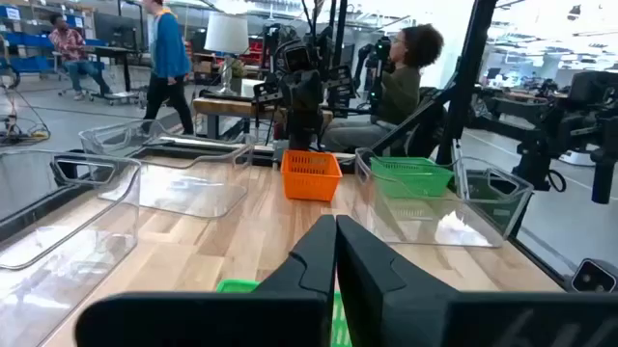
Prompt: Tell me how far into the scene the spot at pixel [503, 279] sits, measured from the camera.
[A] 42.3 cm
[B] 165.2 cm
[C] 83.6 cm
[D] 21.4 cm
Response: [A] 42.3 cm

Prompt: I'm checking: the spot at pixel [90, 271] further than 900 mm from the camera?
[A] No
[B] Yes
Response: [A] No

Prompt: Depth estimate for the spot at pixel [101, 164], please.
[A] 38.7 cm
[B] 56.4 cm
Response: [B] 56.4 cm

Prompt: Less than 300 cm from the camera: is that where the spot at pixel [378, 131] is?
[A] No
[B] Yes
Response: [B] Yes

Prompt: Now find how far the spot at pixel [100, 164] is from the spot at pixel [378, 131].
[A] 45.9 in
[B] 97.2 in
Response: [A] 45.9 in

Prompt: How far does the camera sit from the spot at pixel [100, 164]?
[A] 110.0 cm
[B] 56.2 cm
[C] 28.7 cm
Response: [B] 56.2 cm

